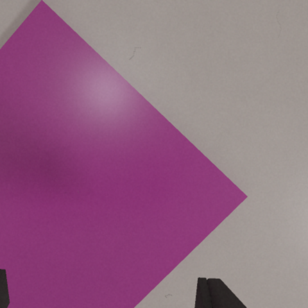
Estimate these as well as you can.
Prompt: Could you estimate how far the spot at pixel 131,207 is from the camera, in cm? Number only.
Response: 11.9

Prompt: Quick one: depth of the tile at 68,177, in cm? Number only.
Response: 11.4

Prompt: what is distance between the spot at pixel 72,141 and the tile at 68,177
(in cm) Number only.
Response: 1.3

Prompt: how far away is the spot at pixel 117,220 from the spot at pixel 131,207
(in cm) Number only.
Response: 0.7

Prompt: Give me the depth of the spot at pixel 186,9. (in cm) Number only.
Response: 10.9

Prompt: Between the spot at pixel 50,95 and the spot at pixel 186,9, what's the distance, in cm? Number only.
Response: 5.1

